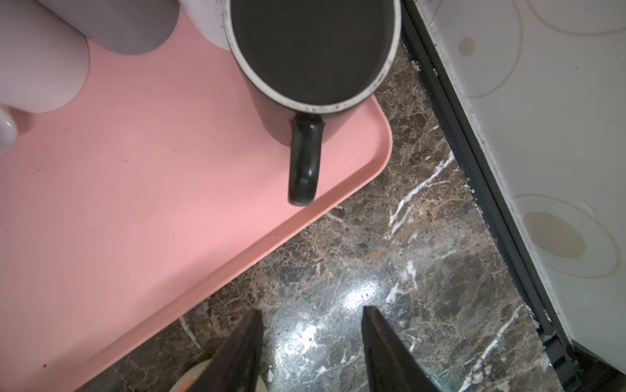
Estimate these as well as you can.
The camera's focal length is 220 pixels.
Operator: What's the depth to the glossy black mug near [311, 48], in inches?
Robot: 3.8in or so.
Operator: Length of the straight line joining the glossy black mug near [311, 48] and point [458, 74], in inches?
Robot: 9.5in or so.
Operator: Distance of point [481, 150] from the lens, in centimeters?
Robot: It's about 26.5cm away.
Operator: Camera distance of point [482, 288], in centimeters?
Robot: Around 22.3cm.
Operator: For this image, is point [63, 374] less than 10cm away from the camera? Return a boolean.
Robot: False
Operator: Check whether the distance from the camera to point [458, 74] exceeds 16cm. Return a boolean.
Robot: True
